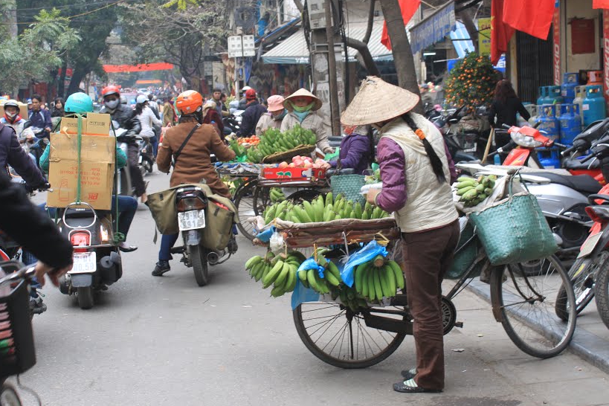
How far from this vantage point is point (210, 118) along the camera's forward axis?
1512cm

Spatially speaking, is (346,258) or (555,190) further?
(555,190)

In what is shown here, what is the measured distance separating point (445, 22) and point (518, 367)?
1076 cm

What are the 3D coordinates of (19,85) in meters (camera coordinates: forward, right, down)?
(36.79, -12.99, -5.37)

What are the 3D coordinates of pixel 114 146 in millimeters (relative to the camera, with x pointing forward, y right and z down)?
(7280, -1708, -506)

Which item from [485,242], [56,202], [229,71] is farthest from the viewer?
[229,71]

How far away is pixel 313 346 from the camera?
17.8ft

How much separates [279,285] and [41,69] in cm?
3518

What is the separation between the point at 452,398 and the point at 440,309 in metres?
0.53

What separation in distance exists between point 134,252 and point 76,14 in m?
40.5

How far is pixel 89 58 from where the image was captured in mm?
49208

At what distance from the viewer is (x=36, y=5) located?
45.6m

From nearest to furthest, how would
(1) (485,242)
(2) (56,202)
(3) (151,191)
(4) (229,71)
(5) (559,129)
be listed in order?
(1) (485,242), (2) (56,202), (5) (559,129), (3) (151,191), (4) (229,71)

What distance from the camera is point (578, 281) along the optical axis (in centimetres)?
583

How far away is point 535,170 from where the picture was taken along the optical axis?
8159 mm

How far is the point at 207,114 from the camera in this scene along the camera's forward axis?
15.2m

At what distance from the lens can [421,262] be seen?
4.87 m

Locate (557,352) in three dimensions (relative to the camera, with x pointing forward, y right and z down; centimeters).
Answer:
(548, 170, 100)

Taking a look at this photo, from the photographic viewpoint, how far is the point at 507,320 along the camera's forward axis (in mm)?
5371

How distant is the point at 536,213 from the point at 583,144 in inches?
159

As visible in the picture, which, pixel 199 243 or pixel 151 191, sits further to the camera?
pixel 151 191

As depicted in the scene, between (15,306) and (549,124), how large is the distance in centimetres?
1152

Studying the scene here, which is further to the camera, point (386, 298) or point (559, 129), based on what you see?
point (559, 129)
